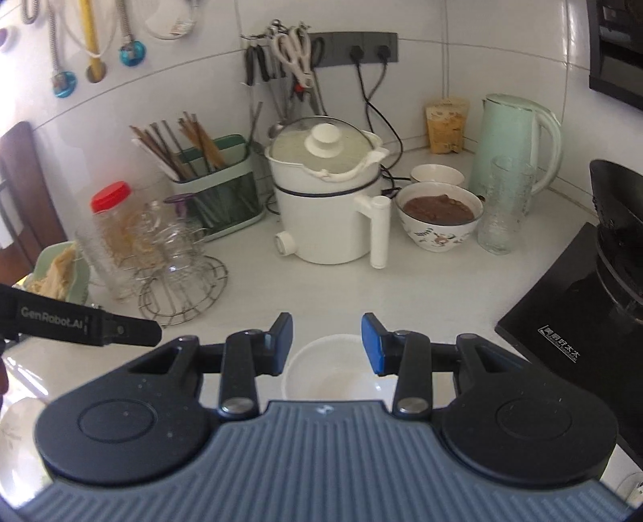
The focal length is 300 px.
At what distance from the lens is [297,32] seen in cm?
43.8

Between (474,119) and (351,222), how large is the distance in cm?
64.8

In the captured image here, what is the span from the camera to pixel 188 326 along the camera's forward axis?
397mm

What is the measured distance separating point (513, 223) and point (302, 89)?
0.444 m

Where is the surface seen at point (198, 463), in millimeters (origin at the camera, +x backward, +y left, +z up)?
(-37, 22, -37)

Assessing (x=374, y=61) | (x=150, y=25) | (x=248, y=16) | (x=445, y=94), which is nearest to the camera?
(x=150, y=25)

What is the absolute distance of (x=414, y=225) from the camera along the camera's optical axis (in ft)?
1.453

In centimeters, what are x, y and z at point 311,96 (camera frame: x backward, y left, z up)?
(-52.1, 2.8, 28.8)

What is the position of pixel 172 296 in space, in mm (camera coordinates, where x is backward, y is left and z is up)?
(-447, 257, -85)

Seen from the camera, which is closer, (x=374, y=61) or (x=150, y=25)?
(x=150, y=25)

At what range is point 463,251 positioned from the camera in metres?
0.475

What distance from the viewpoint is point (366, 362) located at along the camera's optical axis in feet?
1.010

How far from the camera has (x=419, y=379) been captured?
0.216 ft

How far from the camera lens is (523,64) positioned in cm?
54.3

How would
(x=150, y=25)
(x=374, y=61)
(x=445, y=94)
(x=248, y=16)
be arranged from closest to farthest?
(x=150, y=25)
(x=248, y=16)
(x=374, y=61)
(x=445, y=94)

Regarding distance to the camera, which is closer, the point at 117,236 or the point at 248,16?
the point at 117,236

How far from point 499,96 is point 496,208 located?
9.92 inches

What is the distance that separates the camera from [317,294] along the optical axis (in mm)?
432

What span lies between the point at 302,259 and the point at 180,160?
28.6 cm

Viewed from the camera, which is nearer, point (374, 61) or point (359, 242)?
point (359, 242)

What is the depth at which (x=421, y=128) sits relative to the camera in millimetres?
832

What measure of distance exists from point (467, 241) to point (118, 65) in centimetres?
74.4

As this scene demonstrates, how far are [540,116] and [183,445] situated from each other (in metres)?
0.624
